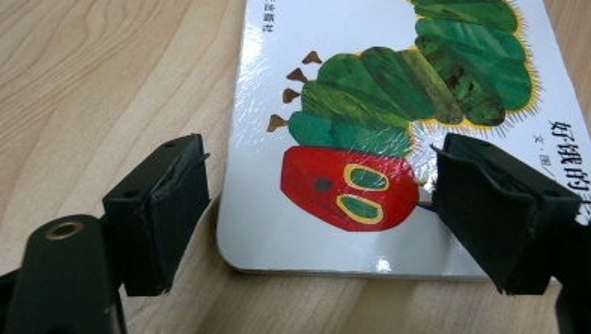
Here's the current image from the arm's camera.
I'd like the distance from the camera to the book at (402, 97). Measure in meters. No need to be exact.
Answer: It's about 0.12 meters away.
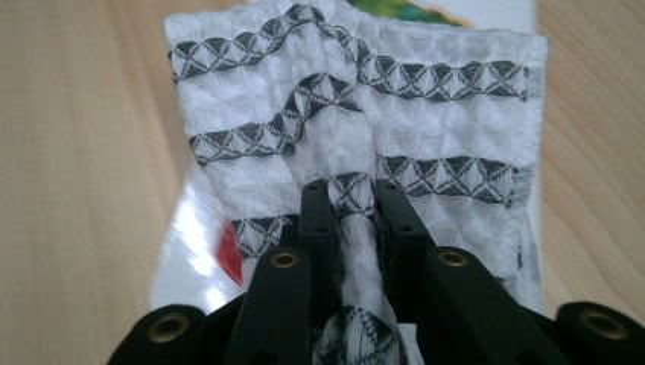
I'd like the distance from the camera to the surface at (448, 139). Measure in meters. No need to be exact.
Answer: It's about 0.13 meters away.
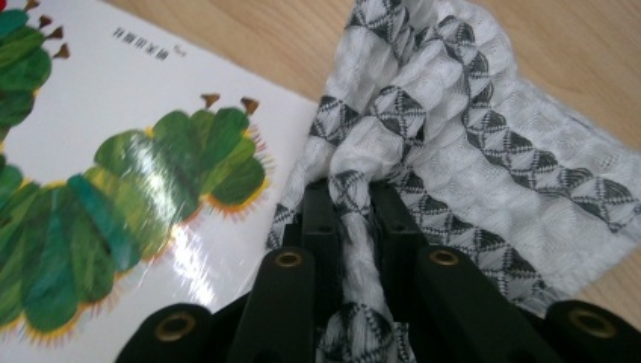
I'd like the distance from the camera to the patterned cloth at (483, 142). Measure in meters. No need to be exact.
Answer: It's about 0.10 meters away.
